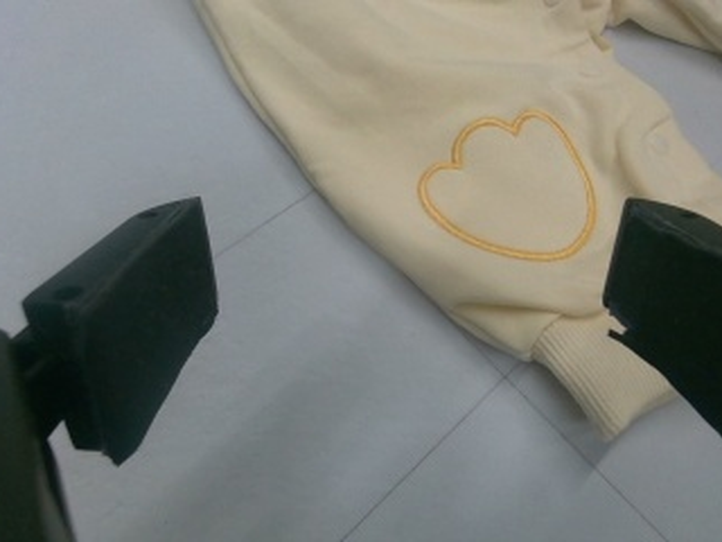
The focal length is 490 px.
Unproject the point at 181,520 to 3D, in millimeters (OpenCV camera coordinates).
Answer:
(-48, 67, 132)

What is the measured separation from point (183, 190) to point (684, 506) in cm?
19.0

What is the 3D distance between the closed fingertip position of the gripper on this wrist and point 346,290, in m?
0.059

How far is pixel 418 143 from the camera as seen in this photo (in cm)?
17.4

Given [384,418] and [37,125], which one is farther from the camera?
[37,125]

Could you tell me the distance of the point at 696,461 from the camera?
143mm

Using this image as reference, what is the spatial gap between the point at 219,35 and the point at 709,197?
19.4cm

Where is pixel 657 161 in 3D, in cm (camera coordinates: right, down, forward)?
(10.4, -3.8, 16.7)

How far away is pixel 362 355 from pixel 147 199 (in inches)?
3.75

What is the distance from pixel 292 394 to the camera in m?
0.148

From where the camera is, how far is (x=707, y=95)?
0.210 m

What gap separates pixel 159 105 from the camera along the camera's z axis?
19.7 cm

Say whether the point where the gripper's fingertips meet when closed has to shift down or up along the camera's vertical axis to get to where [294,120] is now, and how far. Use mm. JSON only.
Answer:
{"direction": "up", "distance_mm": 51}

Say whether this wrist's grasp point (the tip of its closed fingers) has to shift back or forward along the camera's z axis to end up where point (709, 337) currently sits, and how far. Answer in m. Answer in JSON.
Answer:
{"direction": "back", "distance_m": 0.035}

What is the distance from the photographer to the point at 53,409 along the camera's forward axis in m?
0.067

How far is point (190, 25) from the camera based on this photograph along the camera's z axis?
21.8cm

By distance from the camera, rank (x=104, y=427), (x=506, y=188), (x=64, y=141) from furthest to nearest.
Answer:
(x=64, y=141) > (x=506, y=188) > (x=104, y=427)

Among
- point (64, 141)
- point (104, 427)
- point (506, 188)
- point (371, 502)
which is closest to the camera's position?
point (104, 427)

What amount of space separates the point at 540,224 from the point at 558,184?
0.019m

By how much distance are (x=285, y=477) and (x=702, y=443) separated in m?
0.126

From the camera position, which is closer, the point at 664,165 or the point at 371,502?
the point at 371,502

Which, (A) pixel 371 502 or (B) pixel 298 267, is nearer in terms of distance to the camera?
(A) pixel 371 502

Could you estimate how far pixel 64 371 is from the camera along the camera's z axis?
6.5 cm

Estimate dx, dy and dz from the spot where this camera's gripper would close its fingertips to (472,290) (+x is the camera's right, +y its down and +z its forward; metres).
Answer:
(0.026, 0.010, 0.041)

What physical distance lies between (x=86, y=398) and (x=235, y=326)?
91 millimetres

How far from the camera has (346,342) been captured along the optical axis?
156 mm

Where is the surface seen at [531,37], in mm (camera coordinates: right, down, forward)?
(72, -99, 205)
